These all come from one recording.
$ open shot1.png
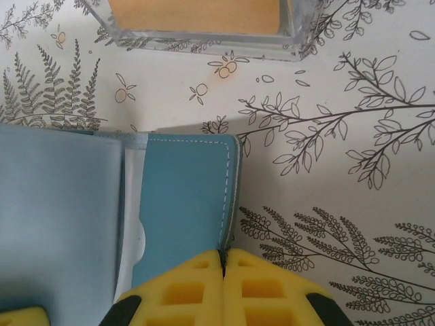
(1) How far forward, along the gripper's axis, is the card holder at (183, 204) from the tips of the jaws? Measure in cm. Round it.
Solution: 2 cm
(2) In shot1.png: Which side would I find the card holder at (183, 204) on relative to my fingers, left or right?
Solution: left
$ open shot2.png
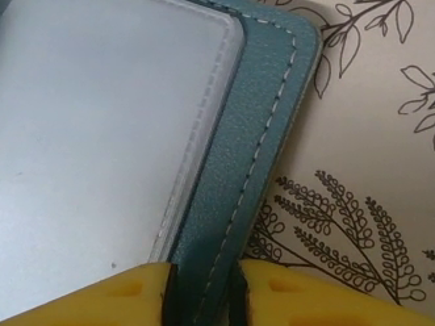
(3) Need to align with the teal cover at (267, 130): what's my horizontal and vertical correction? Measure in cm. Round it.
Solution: 1 cm right, then 3 cm up
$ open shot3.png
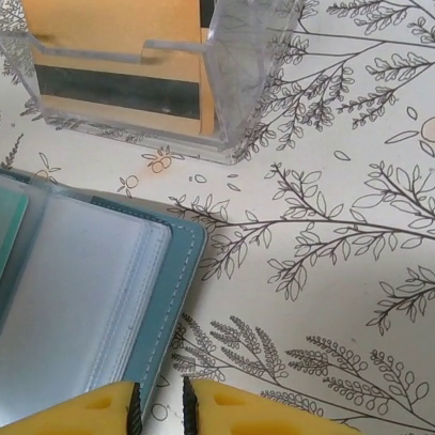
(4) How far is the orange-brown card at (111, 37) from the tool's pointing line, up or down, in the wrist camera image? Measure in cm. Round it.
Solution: 7 cm up
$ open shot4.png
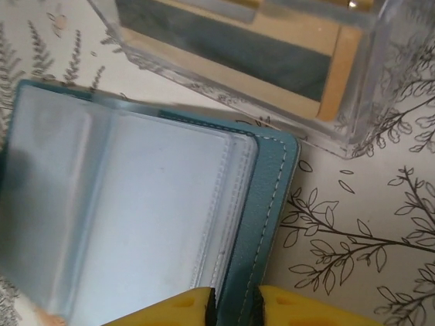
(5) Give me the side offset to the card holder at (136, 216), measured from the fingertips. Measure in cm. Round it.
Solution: 4 cm left
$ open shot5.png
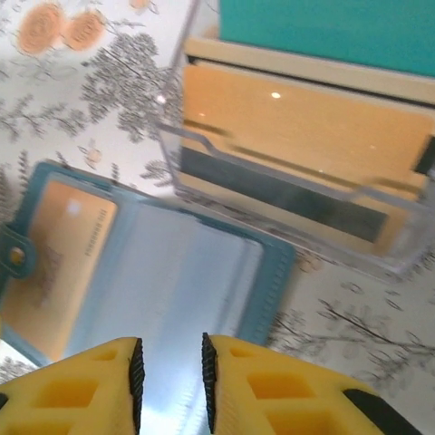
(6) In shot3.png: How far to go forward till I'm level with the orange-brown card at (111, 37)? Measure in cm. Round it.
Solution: 10 cm
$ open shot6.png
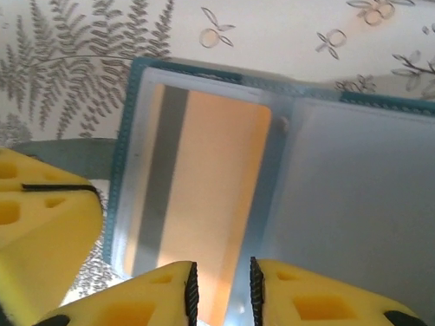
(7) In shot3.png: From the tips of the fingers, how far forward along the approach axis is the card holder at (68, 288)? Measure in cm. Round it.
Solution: 7 cm
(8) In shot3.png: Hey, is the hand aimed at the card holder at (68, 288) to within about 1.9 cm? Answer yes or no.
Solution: no
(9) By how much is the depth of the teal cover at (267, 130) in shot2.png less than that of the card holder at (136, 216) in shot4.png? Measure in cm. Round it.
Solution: 2 cm
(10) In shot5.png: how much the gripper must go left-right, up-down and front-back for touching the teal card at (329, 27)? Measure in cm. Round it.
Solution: 5 cm right, then 8 cm up, then 6 cm forward
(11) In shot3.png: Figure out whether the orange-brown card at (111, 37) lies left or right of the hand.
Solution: left
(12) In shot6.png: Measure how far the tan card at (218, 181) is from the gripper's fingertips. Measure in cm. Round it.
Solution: 4 cm
